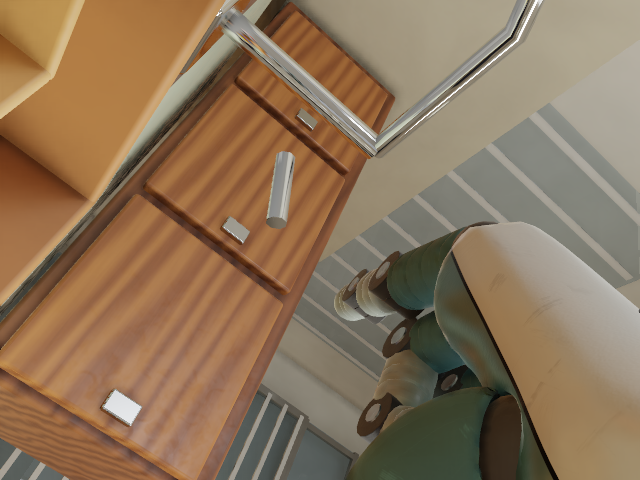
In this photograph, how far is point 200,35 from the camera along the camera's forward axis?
18.5 cm

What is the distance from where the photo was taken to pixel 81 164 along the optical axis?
245 mm

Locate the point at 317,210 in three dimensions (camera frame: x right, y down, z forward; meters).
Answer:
(-0.006, -0.074, 1.472)

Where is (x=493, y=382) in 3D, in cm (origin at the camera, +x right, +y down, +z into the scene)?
(3.0, 2.5, 10.3)

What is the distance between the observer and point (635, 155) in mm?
1922

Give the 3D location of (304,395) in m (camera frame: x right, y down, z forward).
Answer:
(-0.091, 0.913, 3.464)

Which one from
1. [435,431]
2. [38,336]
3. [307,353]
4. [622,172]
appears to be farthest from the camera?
[307,353]

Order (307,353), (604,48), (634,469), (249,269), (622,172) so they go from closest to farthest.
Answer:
(634,469) → (249,269) → (604,48) → (622,172) → (307,353)

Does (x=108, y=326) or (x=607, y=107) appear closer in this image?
(x=108, y=326)

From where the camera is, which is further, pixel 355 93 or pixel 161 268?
pixel 355 93

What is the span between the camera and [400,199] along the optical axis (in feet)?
7.429

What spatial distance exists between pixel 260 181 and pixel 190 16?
1.230m

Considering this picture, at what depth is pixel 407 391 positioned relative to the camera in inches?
6.57

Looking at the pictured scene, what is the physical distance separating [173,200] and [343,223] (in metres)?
1.286

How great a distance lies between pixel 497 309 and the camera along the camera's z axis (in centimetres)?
10.9

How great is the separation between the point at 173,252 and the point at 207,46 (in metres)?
0.538

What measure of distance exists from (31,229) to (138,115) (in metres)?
0.070

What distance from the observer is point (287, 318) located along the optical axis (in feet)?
4.288

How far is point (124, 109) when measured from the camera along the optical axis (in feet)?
0.705

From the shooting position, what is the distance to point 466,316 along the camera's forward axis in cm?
11.7

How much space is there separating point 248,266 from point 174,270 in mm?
183

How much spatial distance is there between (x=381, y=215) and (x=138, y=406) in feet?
4.958
